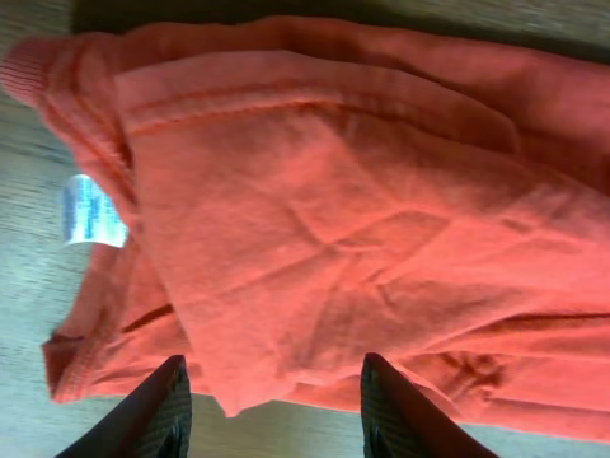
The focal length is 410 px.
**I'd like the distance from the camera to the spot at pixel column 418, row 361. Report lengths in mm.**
189 mm

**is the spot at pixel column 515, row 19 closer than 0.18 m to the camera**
yes

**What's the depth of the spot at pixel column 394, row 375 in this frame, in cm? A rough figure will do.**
8 cm

